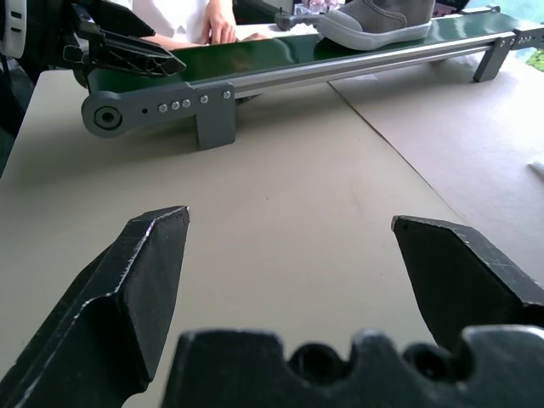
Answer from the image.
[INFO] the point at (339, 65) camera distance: 34.7 centimeters.
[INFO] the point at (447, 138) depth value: 38.1 centimeters.
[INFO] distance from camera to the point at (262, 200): 27.6 centimeters.
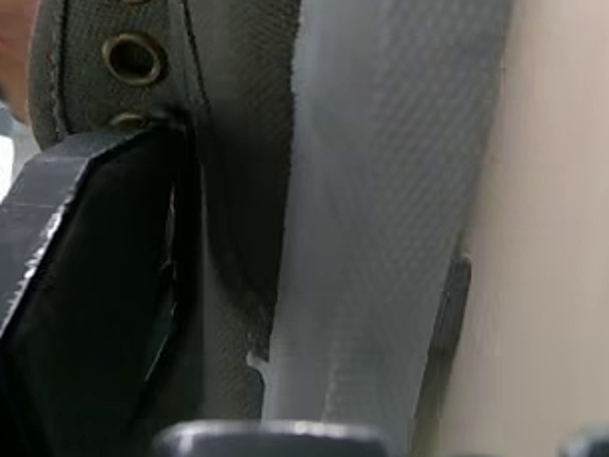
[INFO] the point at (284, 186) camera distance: 9.6 centimeters.
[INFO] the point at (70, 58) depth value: 10.4 centimeters.
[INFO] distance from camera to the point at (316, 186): 8.1 centimeters.
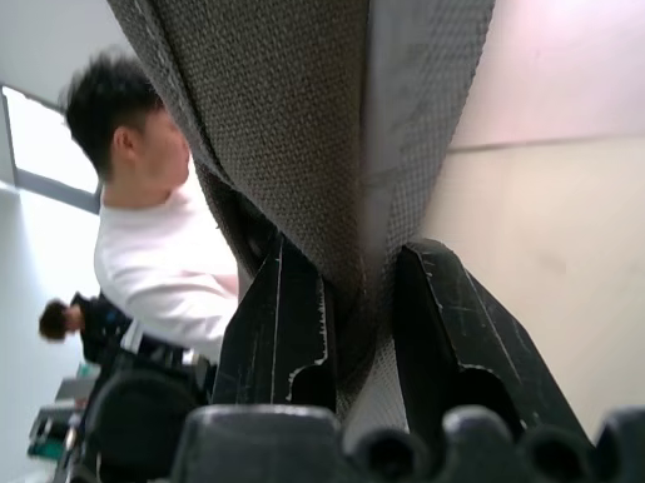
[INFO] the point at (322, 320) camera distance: 6.3 centimeters.
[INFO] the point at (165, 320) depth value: 84.6 centimeters.
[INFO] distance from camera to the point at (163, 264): 87.2 centimeters.
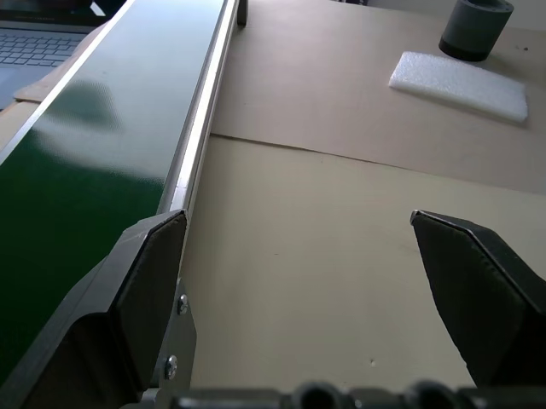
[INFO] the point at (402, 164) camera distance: 27.5 centimeters.
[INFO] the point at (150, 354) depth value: 7.2 centimeters.
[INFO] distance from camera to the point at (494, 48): 45.0 centimeters.
